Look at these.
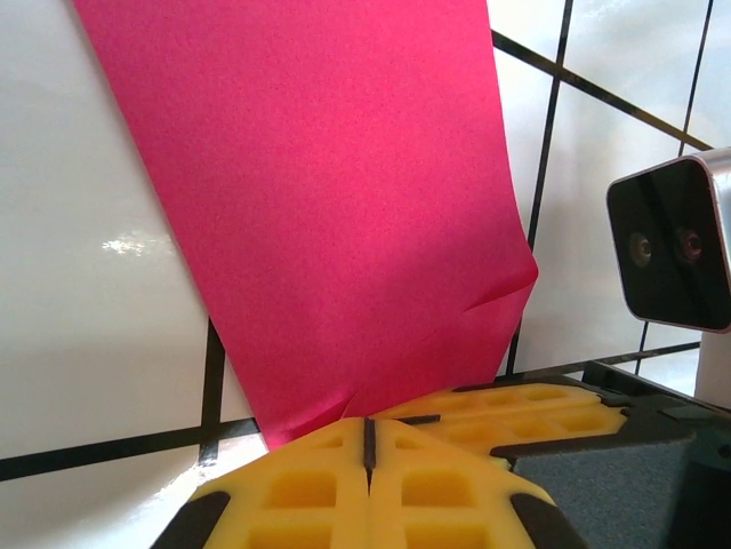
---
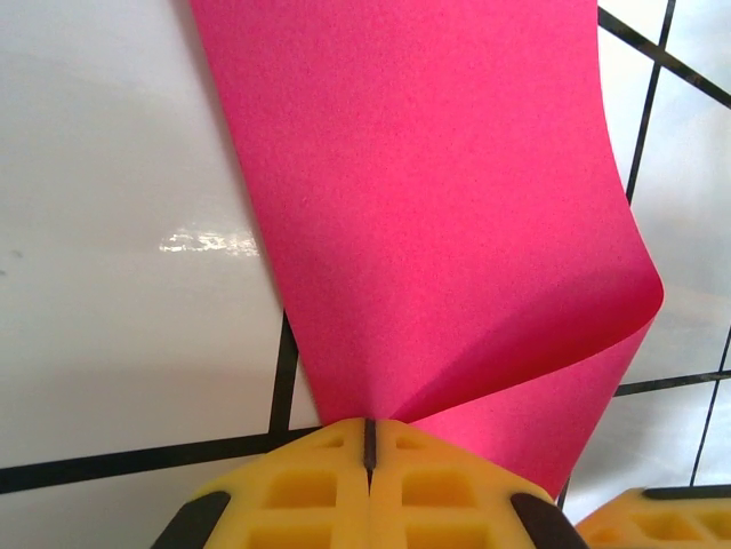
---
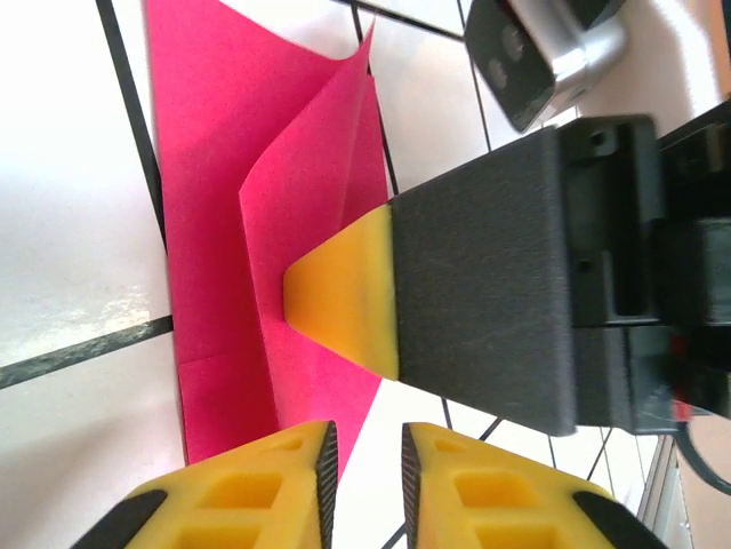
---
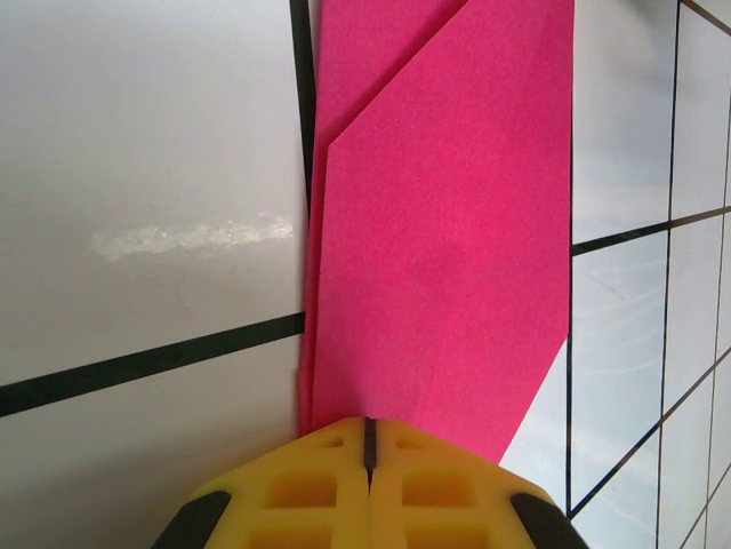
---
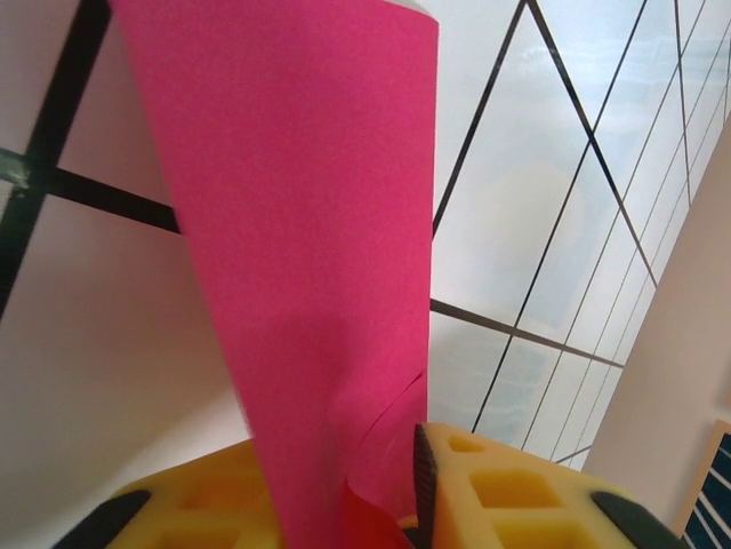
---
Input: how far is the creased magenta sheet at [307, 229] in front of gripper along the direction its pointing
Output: about 1.6 cm
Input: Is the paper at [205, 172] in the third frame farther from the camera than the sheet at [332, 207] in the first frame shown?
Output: yes
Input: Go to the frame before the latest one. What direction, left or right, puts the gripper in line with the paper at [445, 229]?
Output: right
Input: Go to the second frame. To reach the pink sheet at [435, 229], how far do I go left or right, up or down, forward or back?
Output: right: 1.3 cm, then up: 4.0 cm, then forward: 1.8 cm
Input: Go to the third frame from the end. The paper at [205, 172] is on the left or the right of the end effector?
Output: left
